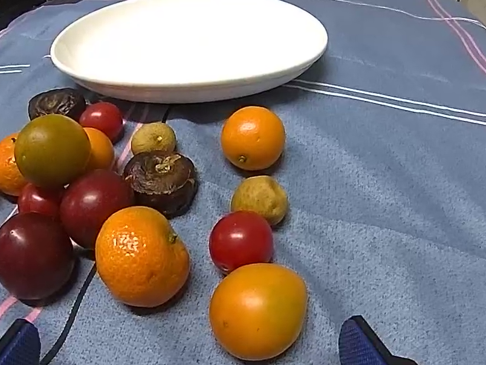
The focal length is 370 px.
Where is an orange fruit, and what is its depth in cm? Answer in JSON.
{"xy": [257, 311], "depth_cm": 12.8}
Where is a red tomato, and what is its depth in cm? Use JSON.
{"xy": [241, 241], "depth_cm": 15.9}
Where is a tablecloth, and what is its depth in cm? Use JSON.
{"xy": [431, 228], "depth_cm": 17.9}
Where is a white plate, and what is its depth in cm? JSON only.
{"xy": [190, 46], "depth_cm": 34.4}
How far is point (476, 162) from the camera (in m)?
0.211
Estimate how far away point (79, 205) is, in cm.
17.0
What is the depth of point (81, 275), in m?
0.180
